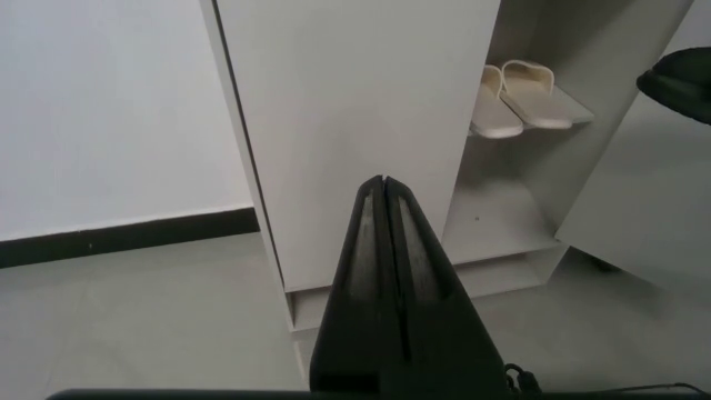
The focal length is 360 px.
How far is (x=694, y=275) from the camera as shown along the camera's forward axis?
549 millimetres

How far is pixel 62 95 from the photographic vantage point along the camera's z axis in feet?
1.910

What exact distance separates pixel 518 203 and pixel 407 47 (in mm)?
506

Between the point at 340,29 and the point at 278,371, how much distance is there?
575 mm

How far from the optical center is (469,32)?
345 mm

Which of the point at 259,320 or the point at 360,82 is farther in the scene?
the point at 259,320

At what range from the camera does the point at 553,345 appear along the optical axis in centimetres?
68.8

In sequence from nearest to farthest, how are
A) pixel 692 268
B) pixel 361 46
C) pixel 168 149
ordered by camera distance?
1. pixel 361 46
2. pixel 692 268
3. pixel 168 149

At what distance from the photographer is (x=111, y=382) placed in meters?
0.611

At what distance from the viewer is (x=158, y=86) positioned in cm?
60.3

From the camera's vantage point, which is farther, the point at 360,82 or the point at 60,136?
the point at 60,136

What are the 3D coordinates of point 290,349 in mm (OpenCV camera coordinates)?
(-118, 269, 675)

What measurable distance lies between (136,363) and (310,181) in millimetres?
523

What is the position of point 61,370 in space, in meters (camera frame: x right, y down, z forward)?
(-0.523, 0.297, 0.646)

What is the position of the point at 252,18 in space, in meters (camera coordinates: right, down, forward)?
(-0.081, -0.149, 0.290)

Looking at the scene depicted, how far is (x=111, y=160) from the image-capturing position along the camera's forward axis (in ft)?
2.218

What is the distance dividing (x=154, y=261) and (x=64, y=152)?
278 mm

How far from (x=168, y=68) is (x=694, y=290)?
0.905 metres

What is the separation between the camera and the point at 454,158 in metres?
0.453

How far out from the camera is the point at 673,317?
72.8 cm

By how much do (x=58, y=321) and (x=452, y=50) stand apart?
2.796 feet

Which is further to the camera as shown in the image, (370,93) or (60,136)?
(60,136)

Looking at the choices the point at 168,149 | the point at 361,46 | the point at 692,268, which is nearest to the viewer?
the point at 361,46
